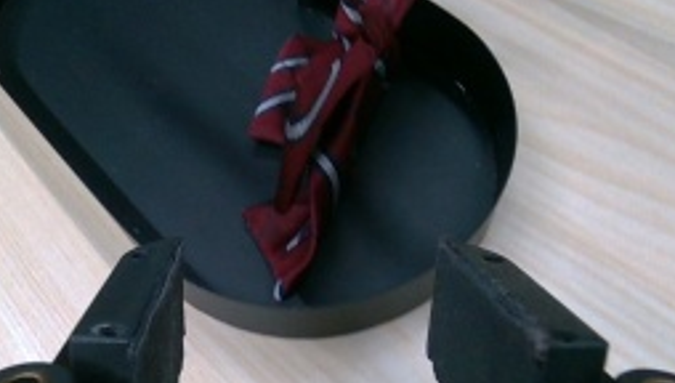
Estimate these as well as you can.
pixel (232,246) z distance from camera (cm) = 22
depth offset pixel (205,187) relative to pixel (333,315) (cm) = 5
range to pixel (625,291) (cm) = 22
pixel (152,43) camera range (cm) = 29
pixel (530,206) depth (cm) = 23
